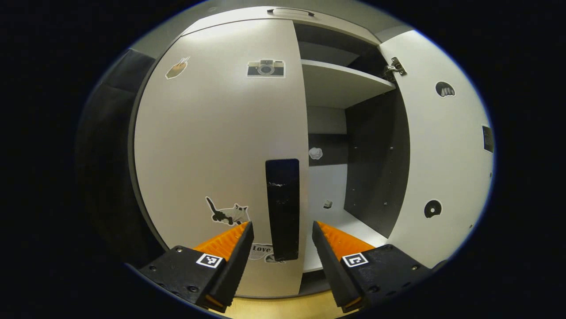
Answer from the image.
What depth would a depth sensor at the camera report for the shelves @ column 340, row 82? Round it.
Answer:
The z-distance from the camera to the shelves @ column 340, row 82 is 10in.
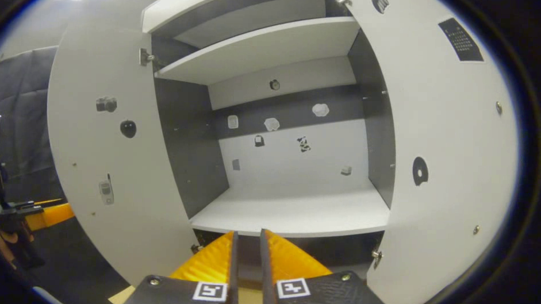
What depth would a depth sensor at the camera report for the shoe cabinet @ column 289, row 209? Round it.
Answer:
The z-distance from the camera to the shoe cabinet @ column 289, row 209 is 18in.
